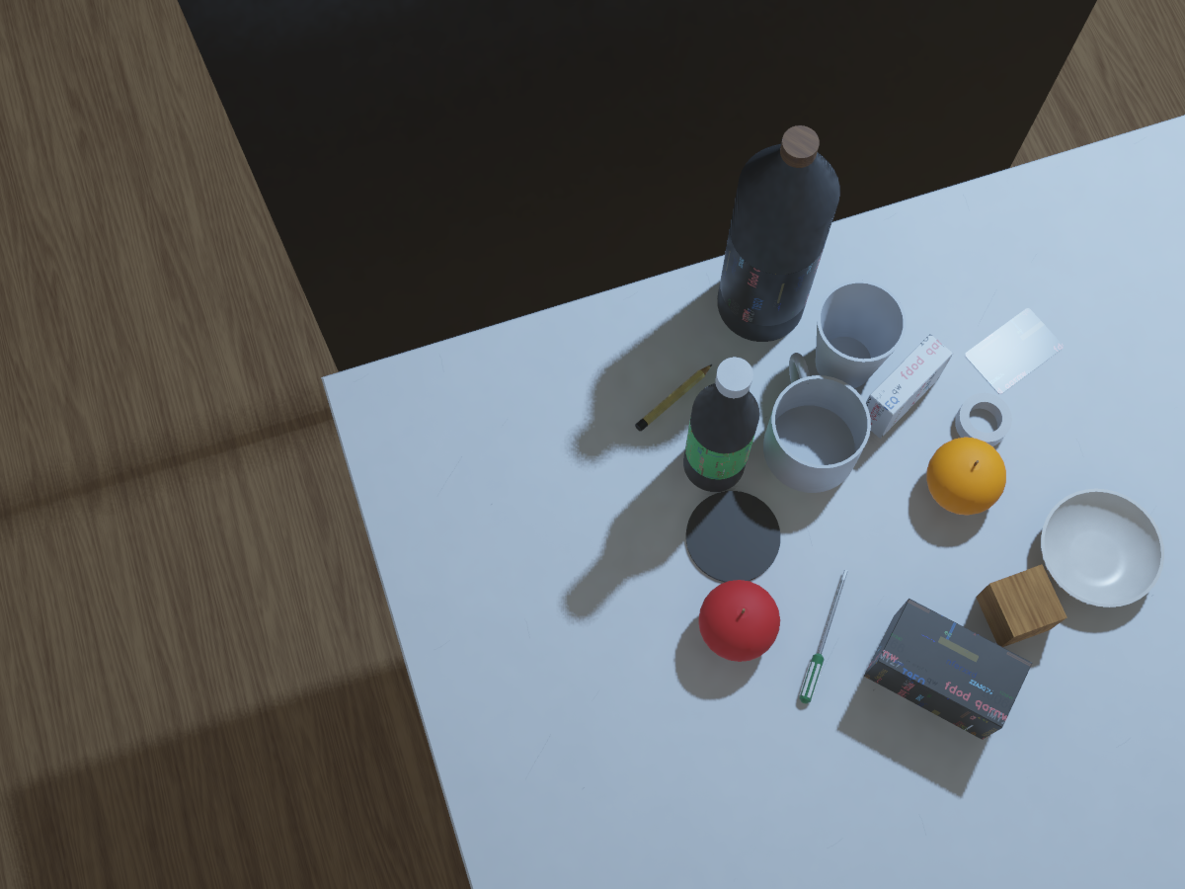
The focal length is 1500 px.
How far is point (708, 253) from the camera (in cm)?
214.9
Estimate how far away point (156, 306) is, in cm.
232.5
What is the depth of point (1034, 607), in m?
1.354
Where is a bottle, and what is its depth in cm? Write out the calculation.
Pixel: (776, 236)
Edge pixels: (732, 219), (822, 247)
Size in the image = √((822 - 732)² + (247 - 219)²) = 94 px
Real size ≈ 8.3 cm
Depth = focal length × real size / size in the image = 1500 × 8.3 / 94 = 132.4 cm
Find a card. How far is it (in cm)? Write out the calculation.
Pixel: (1013, 351)
Edge pixels: (998, 328), (1029, 371)
Size in the image = √((1029 - 998)² + (371 - 328)²) = 53 px
Real size ≈ 5.3 cm
Depth = focal length × real size / size in the image = 1500 × 5.3 / 53 = 150.0 cm
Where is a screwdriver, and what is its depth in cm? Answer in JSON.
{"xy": [818, 657], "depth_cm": 138.1}
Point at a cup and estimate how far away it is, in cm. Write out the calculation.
Pixel: (857, 331)
Edge pixels: (839, 379), (875, 284)
Size in the image = √((875 - 839)² + (379 - 284)²) = 102 px
Real size ≈ 9.5 cm
Depth = focal length × real size / size in the image = 1500 × 9.5 / 102 = 139.7 cm
